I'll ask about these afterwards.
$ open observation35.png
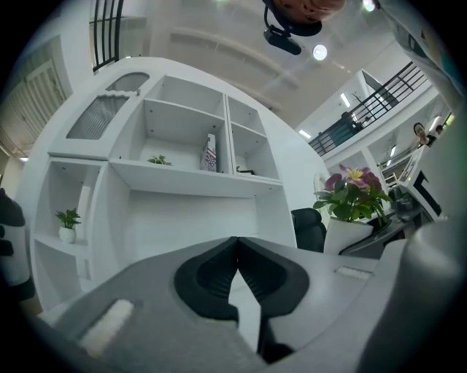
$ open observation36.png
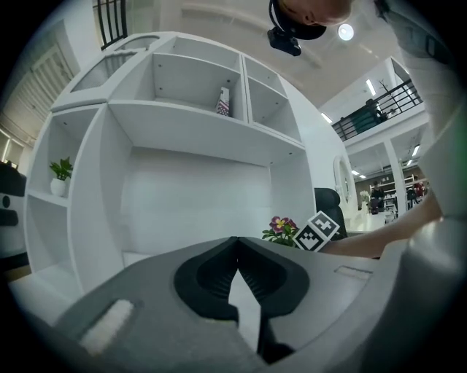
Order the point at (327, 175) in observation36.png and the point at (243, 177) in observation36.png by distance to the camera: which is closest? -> The point at (243, 177) in observation36.png sits closer.
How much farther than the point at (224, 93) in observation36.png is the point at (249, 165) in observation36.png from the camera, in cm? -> 20.7 centimetres more distance.
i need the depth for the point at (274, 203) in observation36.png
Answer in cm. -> It's roughly 56.5 centimetres from the lens.
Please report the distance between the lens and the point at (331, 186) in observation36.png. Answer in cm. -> About 93.4 centimetres from the camera.
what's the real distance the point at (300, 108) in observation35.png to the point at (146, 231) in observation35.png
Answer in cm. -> Roughly 557.2 centimetres.
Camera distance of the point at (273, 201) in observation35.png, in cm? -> It's roughly 57.5 centimetres from the lens.
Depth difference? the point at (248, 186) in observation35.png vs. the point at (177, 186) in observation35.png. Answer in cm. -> 8.1 centimetres, approximately.
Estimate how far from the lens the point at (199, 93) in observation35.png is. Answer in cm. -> Close to 58.0 centimetres.
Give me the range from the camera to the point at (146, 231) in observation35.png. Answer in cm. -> The depth is 40.1 centimetres.
